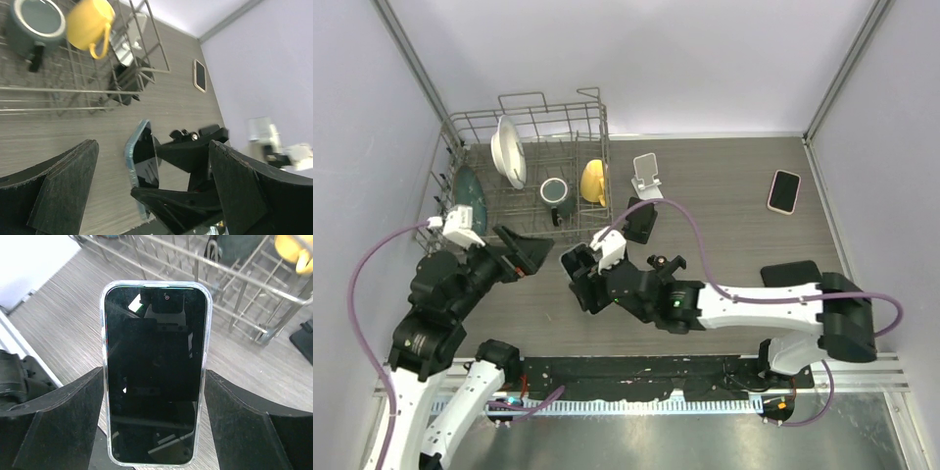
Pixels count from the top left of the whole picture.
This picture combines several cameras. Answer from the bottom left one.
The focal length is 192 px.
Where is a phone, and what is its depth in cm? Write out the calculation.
Location: (155, 372)
Edge pixels: (104, 374), (205, 374)
Span in pixels = 205 - 104 = 101 px
True span ≈ 7.3 cm
Distance from the camera = focal length · true span / span in pixels = 192 · 7.3 / 101 = 13.9 cm
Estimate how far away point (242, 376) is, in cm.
31.4
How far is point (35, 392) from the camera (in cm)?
30.6
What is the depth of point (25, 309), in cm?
45.4
